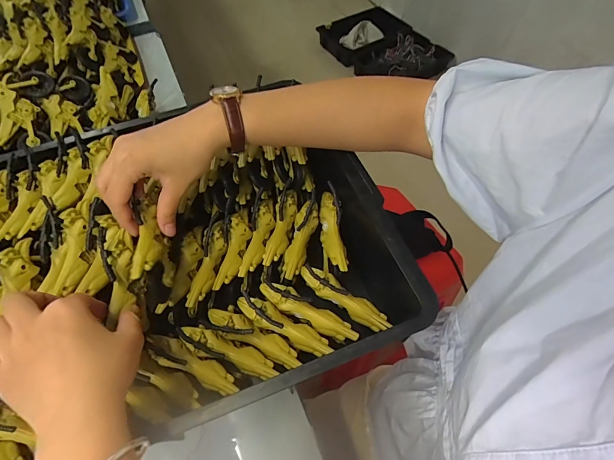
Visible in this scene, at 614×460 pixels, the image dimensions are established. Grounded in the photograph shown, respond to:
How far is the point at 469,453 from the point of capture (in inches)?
8.34

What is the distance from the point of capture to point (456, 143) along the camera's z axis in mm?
281

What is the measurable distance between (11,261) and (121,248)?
3.78 inches

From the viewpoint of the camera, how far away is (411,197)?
2.691 feet

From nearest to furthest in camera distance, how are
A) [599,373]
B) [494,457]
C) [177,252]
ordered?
[599,373] → [494,457] → [177,252]

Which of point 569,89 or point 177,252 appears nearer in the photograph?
point 569,89

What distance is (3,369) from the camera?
0.713ft

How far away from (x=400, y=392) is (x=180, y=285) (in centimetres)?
28.3

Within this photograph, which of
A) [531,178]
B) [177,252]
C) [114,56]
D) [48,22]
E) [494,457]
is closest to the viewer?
[494,457]

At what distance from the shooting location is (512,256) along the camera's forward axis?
0.27 m

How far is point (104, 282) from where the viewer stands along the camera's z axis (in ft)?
1.01

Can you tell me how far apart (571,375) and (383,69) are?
189.9 centimetres

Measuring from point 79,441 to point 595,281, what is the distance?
0.29 metres

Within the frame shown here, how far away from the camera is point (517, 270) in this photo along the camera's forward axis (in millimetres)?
265

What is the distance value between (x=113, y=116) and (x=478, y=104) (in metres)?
0.44

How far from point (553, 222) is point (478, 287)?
0.334ft

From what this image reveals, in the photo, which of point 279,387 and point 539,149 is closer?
point 539,149

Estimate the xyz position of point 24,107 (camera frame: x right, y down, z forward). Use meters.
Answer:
(-0.347, -0.150, 0.421)

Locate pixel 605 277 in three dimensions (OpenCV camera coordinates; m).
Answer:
(0.156, 0.025, 0.183)

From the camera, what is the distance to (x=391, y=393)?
42.3cm

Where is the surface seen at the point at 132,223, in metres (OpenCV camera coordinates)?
(-0.156, -0.006, 0.306)

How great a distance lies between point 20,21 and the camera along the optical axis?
1.660ft

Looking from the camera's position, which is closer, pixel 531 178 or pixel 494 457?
pixel 494 457
